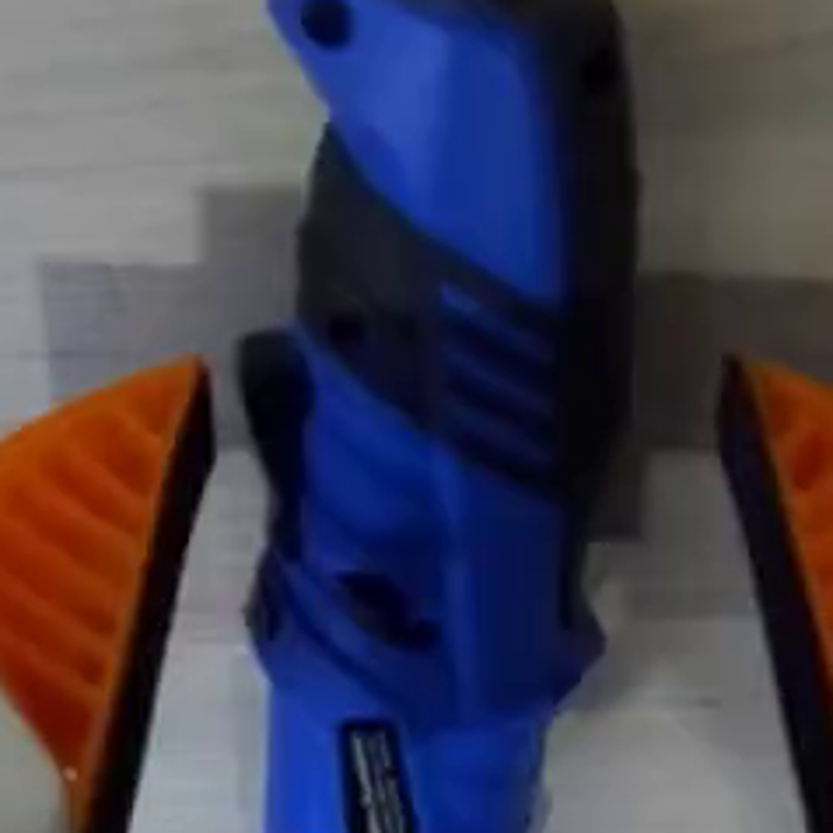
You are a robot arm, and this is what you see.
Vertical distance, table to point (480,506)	3.8 centimeters
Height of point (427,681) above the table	4.1 centimeters
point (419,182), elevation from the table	3.5 centimeters
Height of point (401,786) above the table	4.3 centimeters
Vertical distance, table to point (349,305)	3.3 centimeters
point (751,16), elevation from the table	0.0 centimeters
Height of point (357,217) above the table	3.3 centimeters
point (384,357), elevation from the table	3.6 centimeters
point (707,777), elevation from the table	0.0 centimeters
